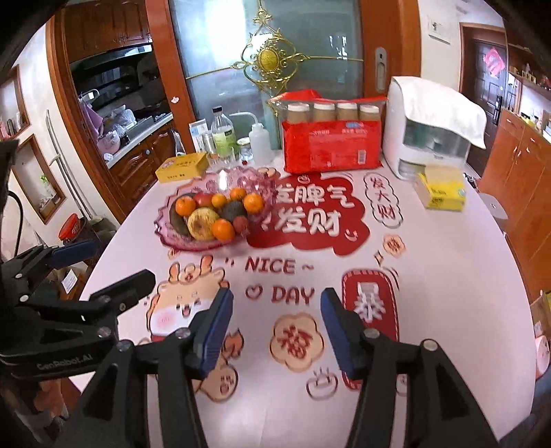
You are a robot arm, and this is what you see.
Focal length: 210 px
Prompt: How far is pixel (x=147, y=172) from where the picture was taken, in metres? Use a full sentence.
Response: Pixel (x=147, y=172) has a depth from the camera of 1.402 metres.

Prompt: Let me know the depth of pixel (x=367, y=223). Use metres. Use a full sentence.
Response: The z-distance from the camera to pixel (x=367, y=223) is 0.424 metres.

Prompt: Not the pixel distance, the real one: how far is pixel (x=429, y=91) from pixel (x=175, y=337), in metres? Use a full sentence.
Response: Going straight from pixel (x=429, y=91) to pixel (x=175, y=337) covers 0.622 metres.

Prompt: I'm trying to tell which is farther from the camera, pixel (x=175, y=337) or pixel (x=429, y=91). Use a full sentence.
Response: Of the pair pixel (x=175, y=337) and pixel (x=429, y=91), the one farther out is pixel (x=429, y=91).

Prompt: Depth check: is pixel (x=325, y=68) in front of pixel (x=113, y=172) from the camera's point of view?
Response: yes

Prompt: How far back from the lens is pixel (x=278, y=154), in metres? Use a full sentence.
Response: In camera coordinates, pixel (x=278, y=154) has a depth of 0.672 metres.

Prompt: Checking: how far is pixel (x=113, y=172) from pixel (x=278, y=154), in metres? Use a full sentence.
Response: The actual distance between pixel (x=113, y=172) and pixel (x=278, y=154) is close to 1.171 metres.

Prompt: How far is pixel (x=325, y=68) from pixel (x=147, y=172), in metres? Use a full sentence.
Response: The distance separating pixel (x=325, y=68) and pixel (x=147, y=172) is roughly 1.499 metres.

